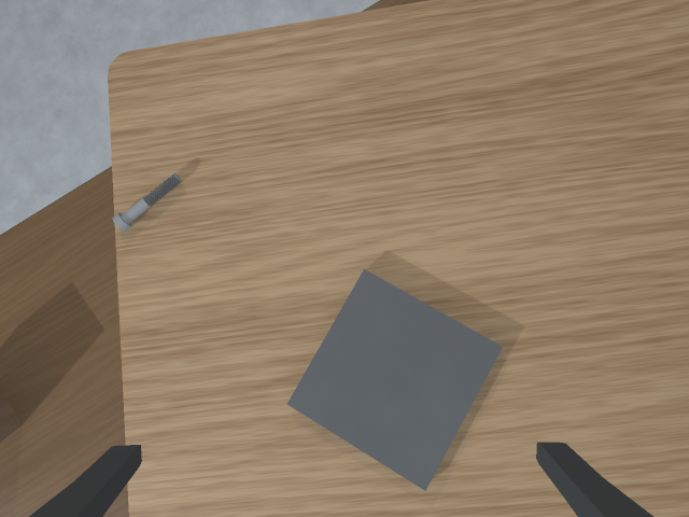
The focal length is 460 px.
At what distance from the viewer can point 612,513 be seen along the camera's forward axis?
0.077 m

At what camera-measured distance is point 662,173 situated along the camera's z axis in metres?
0.228

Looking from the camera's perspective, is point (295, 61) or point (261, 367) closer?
point (261, 367)

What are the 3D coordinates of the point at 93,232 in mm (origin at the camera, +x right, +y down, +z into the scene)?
(-137, -14, 250)

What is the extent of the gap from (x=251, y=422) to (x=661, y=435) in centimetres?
19.3

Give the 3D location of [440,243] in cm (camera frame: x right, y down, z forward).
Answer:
(4.9, -0.7, 23.3)

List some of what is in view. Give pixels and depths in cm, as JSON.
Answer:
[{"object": "bolt", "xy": [145, 203], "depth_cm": 24.2}, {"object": "tile", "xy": [395, 378], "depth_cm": 21.8}]

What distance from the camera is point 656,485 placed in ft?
0.687

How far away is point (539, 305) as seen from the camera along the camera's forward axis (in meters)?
0.225

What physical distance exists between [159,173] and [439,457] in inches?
8.01

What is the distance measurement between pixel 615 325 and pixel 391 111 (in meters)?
0.154

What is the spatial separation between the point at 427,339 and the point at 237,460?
0.364ft

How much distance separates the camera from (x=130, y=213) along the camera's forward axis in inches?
9.50

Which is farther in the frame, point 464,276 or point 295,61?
point 295,61

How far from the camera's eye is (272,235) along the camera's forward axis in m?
0.241

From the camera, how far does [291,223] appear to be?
0.790 ft

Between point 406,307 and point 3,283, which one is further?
point 3,283

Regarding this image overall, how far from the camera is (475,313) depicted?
0.227 m
